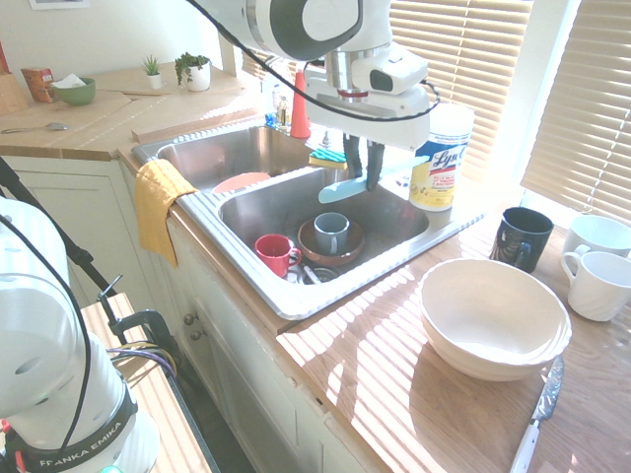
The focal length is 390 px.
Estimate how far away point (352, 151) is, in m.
0.590
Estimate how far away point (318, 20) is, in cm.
38.2
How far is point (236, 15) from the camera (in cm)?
42.5
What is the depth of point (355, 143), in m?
0.576
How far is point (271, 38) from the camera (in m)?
0.397
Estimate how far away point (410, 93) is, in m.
0.461
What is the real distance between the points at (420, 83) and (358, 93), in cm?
7.7
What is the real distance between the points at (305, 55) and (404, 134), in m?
0.164
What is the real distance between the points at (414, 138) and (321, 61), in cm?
17.6
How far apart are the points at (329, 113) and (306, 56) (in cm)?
16.4
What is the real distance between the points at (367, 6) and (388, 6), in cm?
3.8
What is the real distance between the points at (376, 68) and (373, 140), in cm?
11.4
